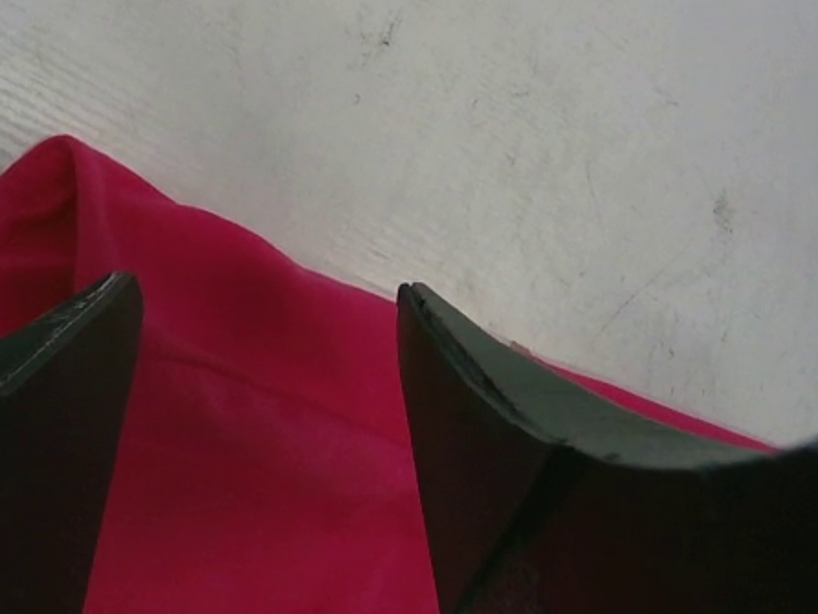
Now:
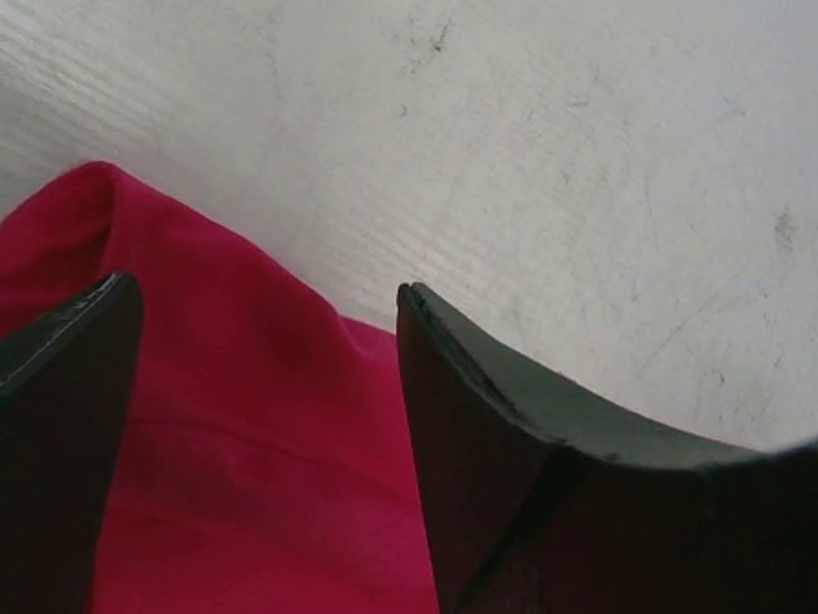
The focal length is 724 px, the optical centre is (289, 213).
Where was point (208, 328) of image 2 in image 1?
[183, 293]
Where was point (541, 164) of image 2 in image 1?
[487, 148]
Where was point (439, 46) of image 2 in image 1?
[387, 41]
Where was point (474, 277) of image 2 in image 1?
[428, 251]
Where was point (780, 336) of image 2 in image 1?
[725, 312]
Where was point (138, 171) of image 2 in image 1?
[117, 150]
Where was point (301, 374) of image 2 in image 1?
[270, 337]
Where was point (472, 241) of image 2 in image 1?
[425, 218]
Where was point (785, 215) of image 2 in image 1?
[723, 198]
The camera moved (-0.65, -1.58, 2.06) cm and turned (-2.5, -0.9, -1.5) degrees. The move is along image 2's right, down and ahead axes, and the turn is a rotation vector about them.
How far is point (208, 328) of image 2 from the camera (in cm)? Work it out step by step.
Match in image 1: (183, 293)
Lens distortion: small
Corrected for the turn = (183, 293) rotated by (2.5, 0.9, 1.5) degrees = (193, 258)
Parallax in y = 258 − 328 = -70 px
Pixels from centre = 258 − 213 = 45 px
Depth = (focal length × move down − pixels from centre × move ahead) ÷ parallax = (724 × (-1.58) − 45 × 2.06) ÷ (-70) = (-1143.92 − 92.7) ÷ (-70) = -1236.62 ÷ (-70) = 17.7 cm
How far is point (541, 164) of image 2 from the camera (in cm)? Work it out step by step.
Match in image 1: (487, 148)
Lens distortion: small
Corrected for the turn = (487, 148) rotated by (2.5, 0.9, 1.5) degrees = (502, 121)
Parallax in y = 121 − 164 = -43 px
Pixels from centre = 121 − 213 = -92 px
Depth = (focal length × move down − pixels from centre × move ahead) ÷ parallax = (724 × (-1.58) − (-92) × 2.06) ÷ (-43) = (-1143.92 − (-189.52)) ÷ (-43) = -954.4 ÷ (-43) = 22.2 cm
